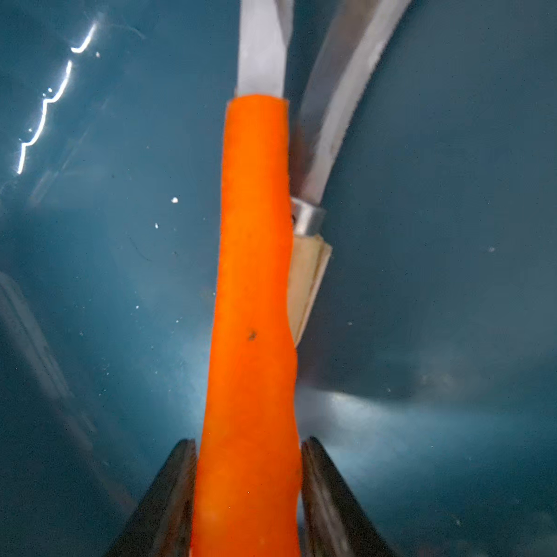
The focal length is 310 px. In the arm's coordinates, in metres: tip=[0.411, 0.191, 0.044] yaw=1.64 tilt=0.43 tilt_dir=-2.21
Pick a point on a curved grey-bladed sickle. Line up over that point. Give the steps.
Curved grey-bladed sickle: at (366, 20)
Where the gripper would land: (250, 456)
Gap right in the image: about 0.026 m
Gap up in the image: about 0.110 m
Image right, in the arm's axes = (cos(yaw), sin(yaw)) = (cos(1.64), sin(1.64)) = (-0.069, 0.998)
Image up, in the arm's axes = (-sin(yaw), cos(yaw)) = (-0.998, -0.069)
Move = gap right * image right + gap up * image up = 0.026 * (-0.069, 0.998) + 0.110 * (-0.998, -0.069) = (-0.112, 0.018) m
New position = tip + move = (0.411, 0.191) + (-0.112, 0.018) = (0.299, 0.209) m
Distance to move = sqrt((-0.112)^2 + 0.018^2) = 0.113 m
Lined up before moving (within 0.02 m)? 0.113 >= 0.02, so no
